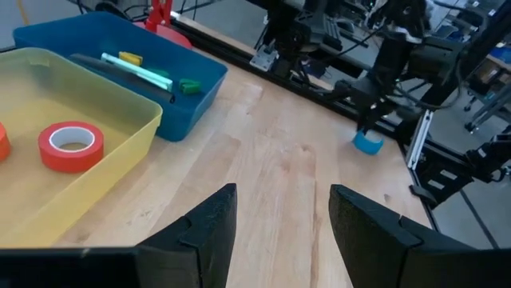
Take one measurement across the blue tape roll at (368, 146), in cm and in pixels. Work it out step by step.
True span ≈ 6.0 cm
Edges: (354, 139), (380, 148)
Span in the image = √((380 − 354)² + (148 − 139)²) = 28 px
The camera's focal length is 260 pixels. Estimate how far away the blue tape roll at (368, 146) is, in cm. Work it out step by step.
Distance from the camera = focal length × true span ÷ span in the image = 260 × 6.0 ÷ 28 = 55.7 cm
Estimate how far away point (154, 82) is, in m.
0.42
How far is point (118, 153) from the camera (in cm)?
26.0
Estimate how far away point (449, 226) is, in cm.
194.9
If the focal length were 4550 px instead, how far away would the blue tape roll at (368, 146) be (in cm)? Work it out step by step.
Distance from the camera = focal length × true span ÷ span in the image = 4550 × 6.0 ÷ 28 = 975.0 cm
